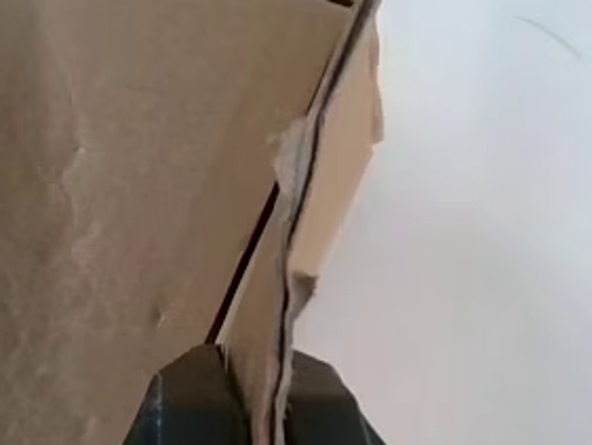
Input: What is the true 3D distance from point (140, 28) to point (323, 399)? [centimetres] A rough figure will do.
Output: about 8 cm
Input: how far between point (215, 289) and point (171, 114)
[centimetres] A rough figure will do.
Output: about 3 cm
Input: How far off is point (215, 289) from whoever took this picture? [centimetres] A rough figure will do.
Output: about 11 cm
